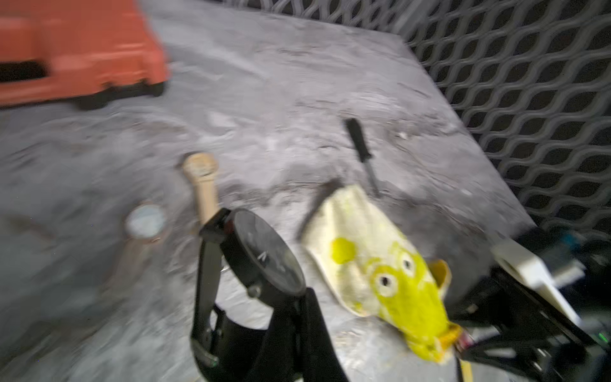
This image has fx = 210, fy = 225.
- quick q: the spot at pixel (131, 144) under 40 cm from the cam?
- Yep
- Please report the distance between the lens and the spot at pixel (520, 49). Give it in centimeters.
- 52.0 cm
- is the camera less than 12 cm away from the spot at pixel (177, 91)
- Nope
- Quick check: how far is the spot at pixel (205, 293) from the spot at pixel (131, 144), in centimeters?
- 21.1 cm
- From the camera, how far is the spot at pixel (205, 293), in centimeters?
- 8.3 cm
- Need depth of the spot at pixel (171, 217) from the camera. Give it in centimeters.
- 20.8 cm
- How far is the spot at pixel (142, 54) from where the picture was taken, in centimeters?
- 20.6 cm
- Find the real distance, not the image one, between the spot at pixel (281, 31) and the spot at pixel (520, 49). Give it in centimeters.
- 58.5 cm
